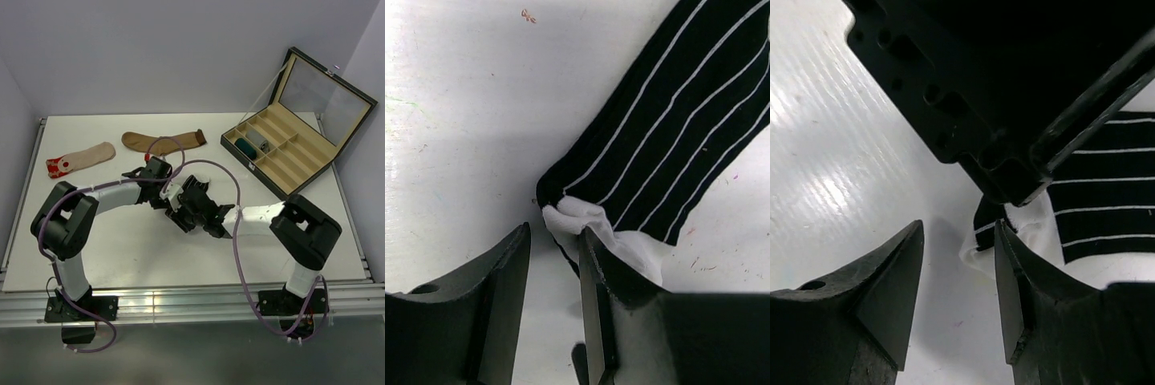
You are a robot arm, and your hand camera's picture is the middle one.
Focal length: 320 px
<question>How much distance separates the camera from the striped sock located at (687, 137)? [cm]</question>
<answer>Approximately 15.7 cm</answer>
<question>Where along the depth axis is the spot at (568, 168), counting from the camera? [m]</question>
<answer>Approximately 0.143 m</answer>
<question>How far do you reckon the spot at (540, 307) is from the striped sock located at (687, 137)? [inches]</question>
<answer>Approximately 4.7 in</answer>
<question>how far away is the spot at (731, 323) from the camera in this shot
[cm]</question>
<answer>Approximately 3.2 cm</answer>
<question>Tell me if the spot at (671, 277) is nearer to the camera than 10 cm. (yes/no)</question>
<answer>No</answer>
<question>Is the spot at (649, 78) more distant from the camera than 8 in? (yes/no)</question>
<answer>No</answer>
